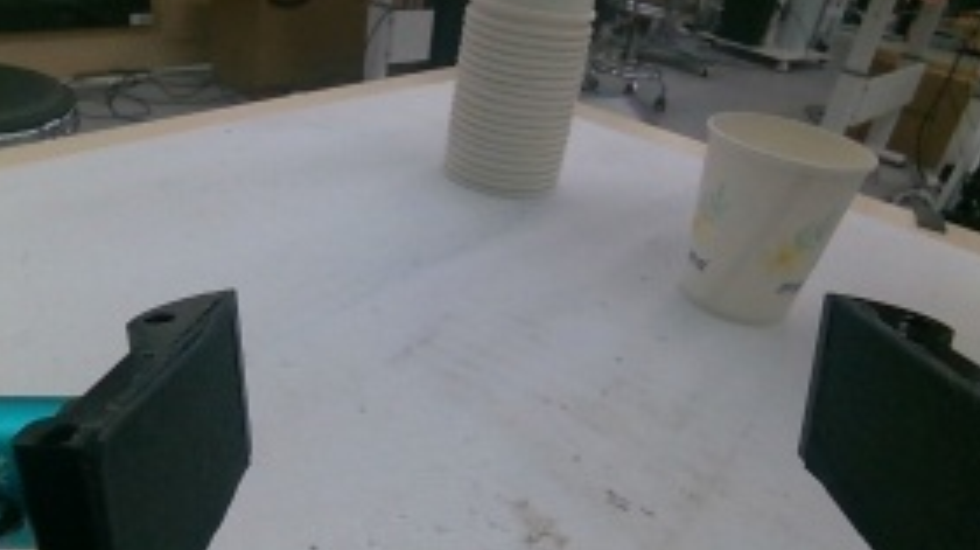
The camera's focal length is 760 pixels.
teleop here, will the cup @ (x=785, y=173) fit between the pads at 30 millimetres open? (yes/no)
No.
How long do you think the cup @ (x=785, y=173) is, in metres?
0.097 metres.
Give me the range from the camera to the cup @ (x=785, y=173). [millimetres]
310 millimetres.
